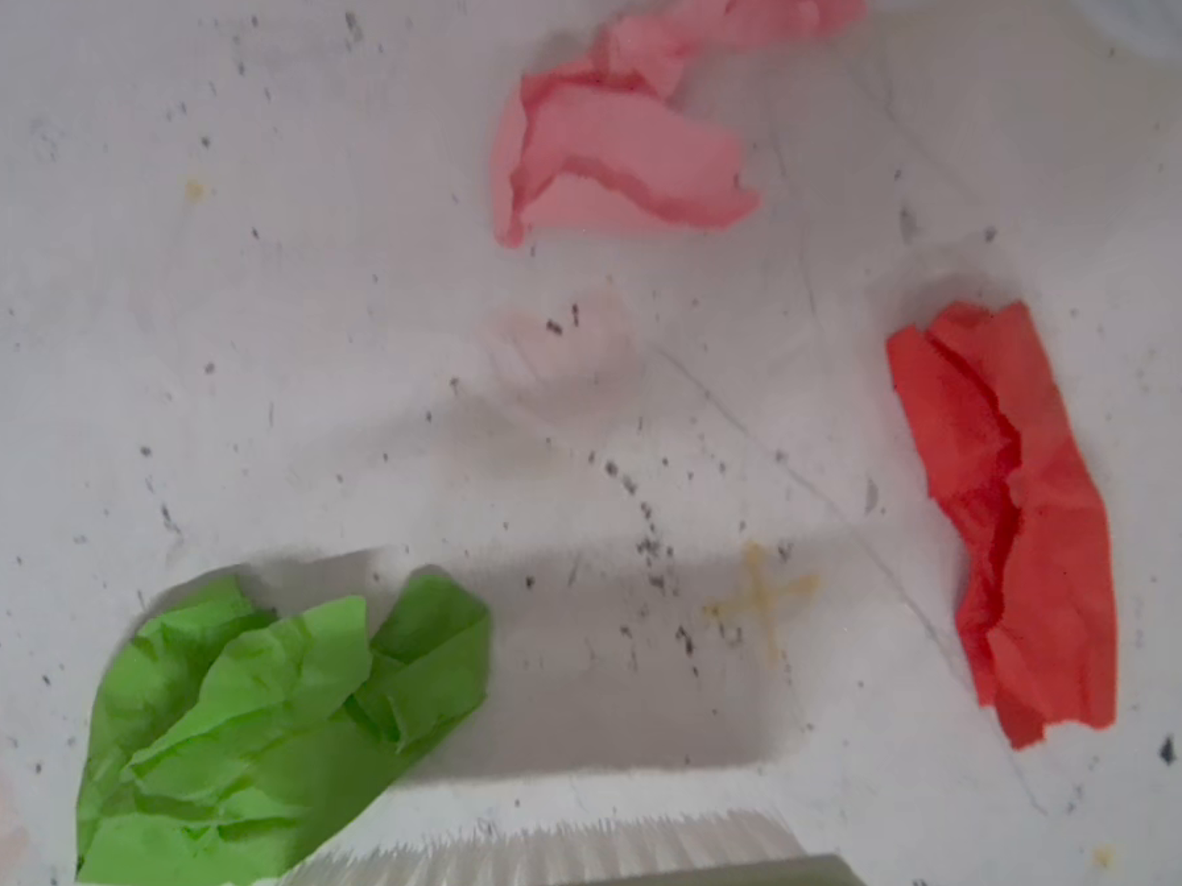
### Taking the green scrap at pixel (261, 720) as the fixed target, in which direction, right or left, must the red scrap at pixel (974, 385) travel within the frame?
left

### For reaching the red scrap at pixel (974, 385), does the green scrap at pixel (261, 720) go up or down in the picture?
up

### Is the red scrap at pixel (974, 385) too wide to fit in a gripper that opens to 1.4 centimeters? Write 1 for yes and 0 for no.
1

